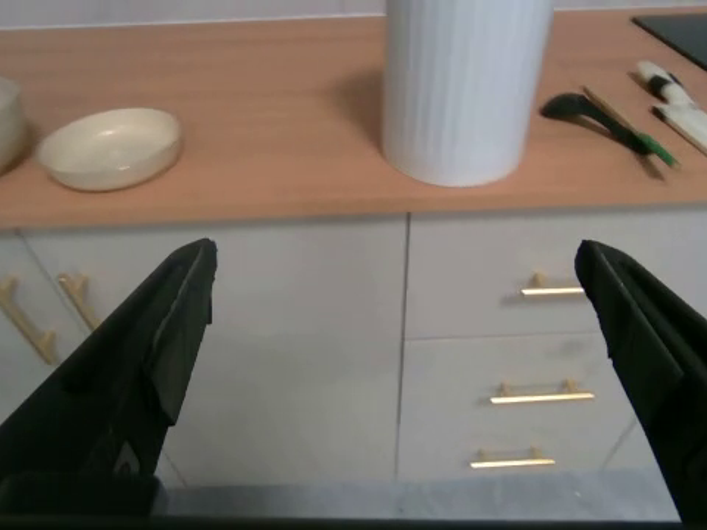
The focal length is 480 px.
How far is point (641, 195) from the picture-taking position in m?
0.40

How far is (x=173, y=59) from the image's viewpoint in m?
0.65

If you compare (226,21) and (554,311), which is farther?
(226,21)

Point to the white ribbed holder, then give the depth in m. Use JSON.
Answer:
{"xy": [467, 81], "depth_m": 0.339}

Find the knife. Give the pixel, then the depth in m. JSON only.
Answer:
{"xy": [695, 125], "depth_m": 0.451}

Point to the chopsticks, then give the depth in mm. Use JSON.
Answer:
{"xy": [654, 147], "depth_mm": 416}

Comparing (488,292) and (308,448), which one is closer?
(488,292)

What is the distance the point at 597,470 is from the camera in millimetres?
905

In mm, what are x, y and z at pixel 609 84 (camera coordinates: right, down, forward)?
(293, -207, 540)

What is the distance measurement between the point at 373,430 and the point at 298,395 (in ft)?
0.46

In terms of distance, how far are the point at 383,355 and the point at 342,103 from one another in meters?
0.29

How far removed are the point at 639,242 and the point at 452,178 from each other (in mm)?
208

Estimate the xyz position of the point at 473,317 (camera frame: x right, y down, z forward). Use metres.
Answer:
(0.131, 0.057, 0.521)

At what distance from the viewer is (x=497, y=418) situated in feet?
2.23

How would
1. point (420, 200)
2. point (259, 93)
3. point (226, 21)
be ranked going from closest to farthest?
1. point (420, 200)
2. point (259, 93)
3. point (226, 21)

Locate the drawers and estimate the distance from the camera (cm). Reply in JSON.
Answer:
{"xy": [542, 398], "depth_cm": 61.9}

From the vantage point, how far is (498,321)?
52.6cm

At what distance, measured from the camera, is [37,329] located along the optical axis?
0.52 m

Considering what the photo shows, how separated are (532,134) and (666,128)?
0.457ft

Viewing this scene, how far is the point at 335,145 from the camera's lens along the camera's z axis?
44.8cm

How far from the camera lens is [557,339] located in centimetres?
55.4
